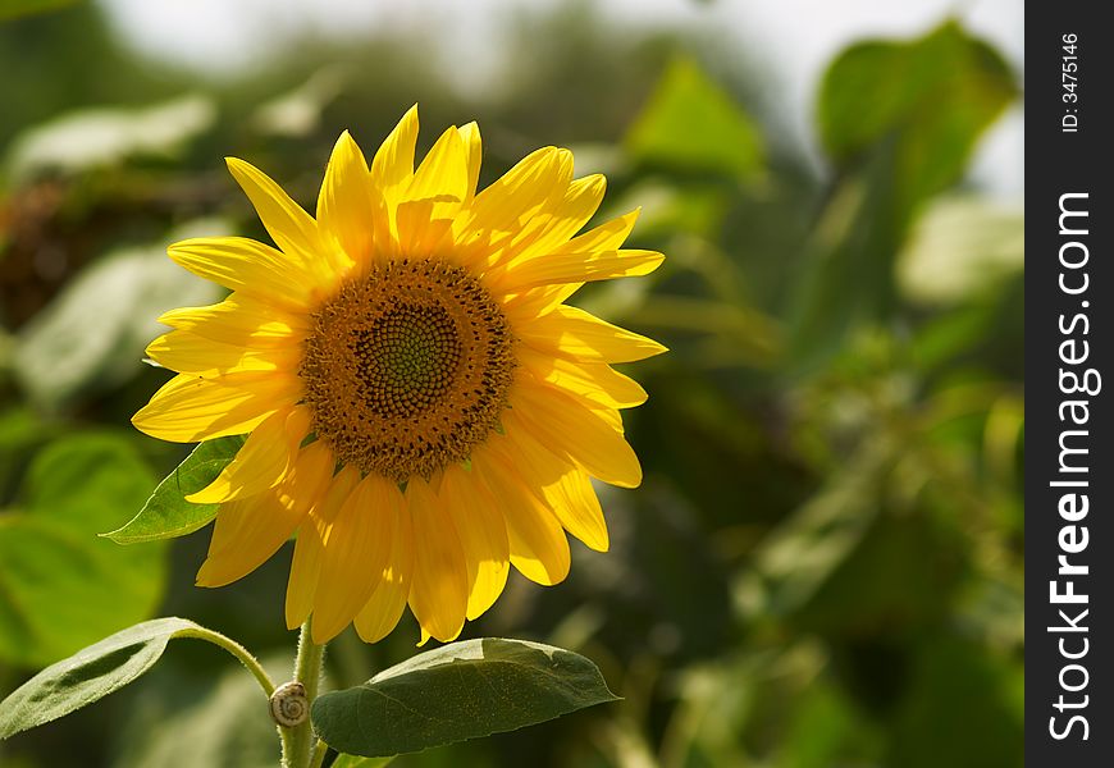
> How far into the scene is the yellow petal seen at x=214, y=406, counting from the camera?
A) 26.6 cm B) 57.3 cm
B) 57.3 cm
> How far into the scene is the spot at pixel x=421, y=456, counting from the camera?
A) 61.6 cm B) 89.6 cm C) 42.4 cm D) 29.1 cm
A) 61.6 cm
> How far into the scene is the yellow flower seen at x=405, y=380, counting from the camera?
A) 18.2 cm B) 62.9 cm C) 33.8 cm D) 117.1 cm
B) 62.9 cm
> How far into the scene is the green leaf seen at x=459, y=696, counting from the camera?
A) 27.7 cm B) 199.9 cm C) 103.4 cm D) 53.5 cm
D) 53.5 cm
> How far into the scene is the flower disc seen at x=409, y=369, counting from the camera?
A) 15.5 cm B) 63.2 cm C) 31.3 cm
B) 63.2 cm
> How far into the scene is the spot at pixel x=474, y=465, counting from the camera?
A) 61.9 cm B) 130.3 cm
A) 61.9 cm
